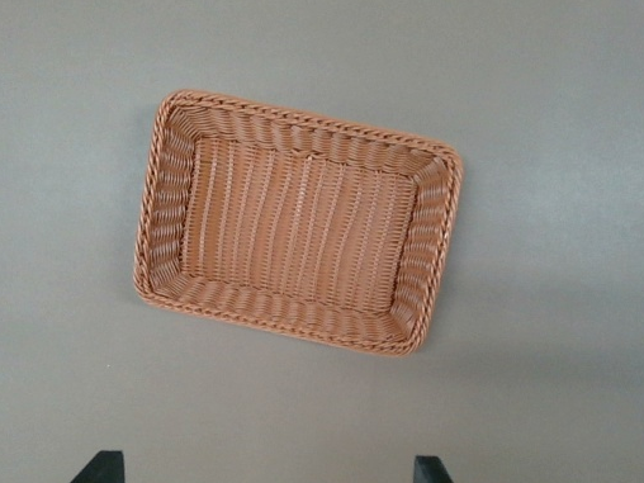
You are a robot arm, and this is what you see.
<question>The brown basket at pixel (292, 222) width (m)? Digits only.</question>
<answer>0.244</answer>
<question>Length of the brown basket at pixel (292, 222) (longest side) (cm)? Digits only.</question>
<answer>34.4</answer>
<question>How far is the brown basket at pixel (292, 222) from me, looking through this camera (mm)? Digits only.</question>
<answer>608</answer>
